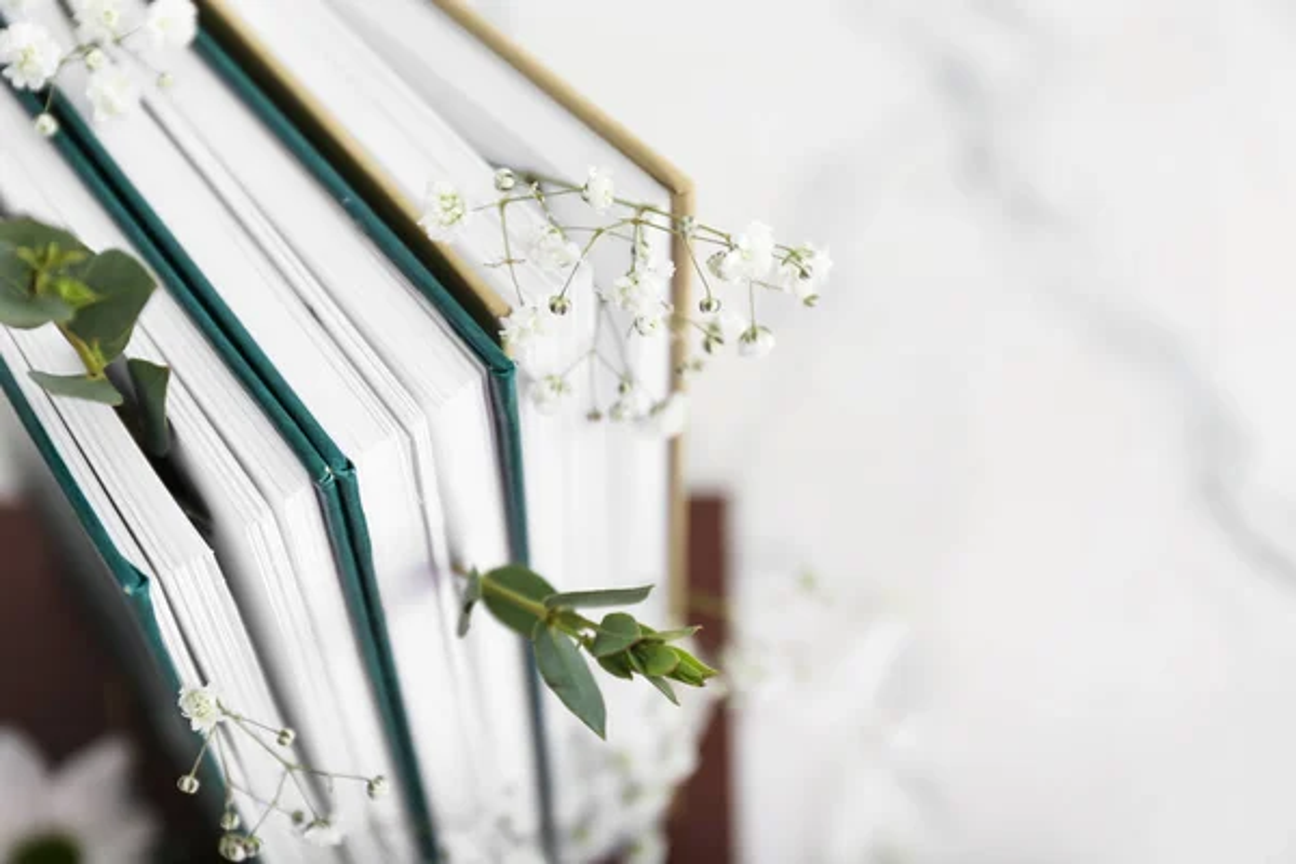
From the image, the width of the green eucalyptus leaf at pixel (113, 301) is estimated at 16 millimetres.
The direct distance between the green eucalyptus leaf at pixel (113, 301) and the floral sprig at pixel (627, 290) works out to 103 millimetres.
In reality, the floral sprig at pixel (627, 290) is 47 millimetres wide.
